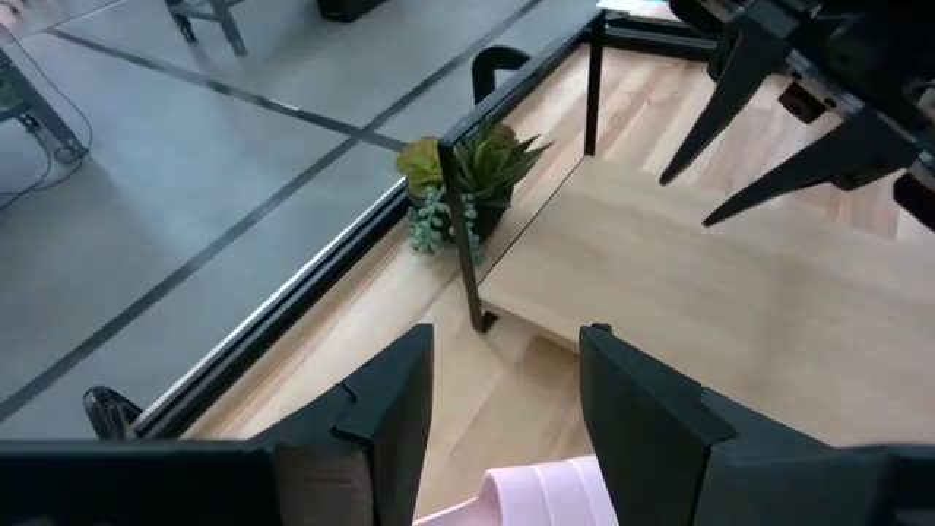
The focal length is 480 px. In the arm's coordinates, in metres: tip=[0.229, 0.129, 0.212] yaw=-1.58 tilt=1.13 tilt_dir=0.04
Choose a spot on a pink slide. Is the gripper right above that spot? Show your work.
Pink slide: at (550, 494)
Spot straight below the gripper: below the image
Error right in the image ≈ 0.011 m
Error up in the image ≈ 0.024 m
Image right, in the arm's axes = (cos(yaw), sin(yaw)) = (cos(-1.58), sin(-1.58)) = (-0.009, -1.000)
Image up, in the arm's axes = (-sin(yaw), cos(yaw)) = (1.000, -0.009)
Move = error right × image right + error up × image up = 0.011 × (-0.009, -1.000) + 0.024 × (1.000, -0.009) = (0.024, -0.011) m
Goal = tip + move = (0.229, 0.129) + (0.024, -0.011) = (0.253, 0.118) m
Length of the move = √(0.024² + (-0.011)²) = 0.026 m
Lined up (within 0.02 m)? 0.026 ≥ 0.02, so no
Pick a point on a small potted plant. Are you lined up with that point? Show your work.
Small potted plant: at (494, 158)
Spot straight below the gripper: below the image
Error right in the image ≈ -0.005 m
Error up in the image ≈ 0.271 m
Image right, in the arm's axes = (cos(yaw), sin(yaw)) = (cos(-1.58), sin(-1.58)) = (-0.009, -1.000)
Image up, in the arm's axes = (-sin(yaw), cos(yaw)) = (1.000, -0.009)
Move = error right × image right + error up × image up = -0.005 × (-0.009, -1.000) + 0.271 × (1.000, -0.009) = (0.271, 0.003) m
Goal = tip + move = (0.229, 0.129) + (0.271, 0.003) = (0.500, 0.132) m
Length of the move = √(0.271² + 0.003²) = 0.271 m
Lined up (within 0.02 m)? 0.271 ≥ 0.02, so no
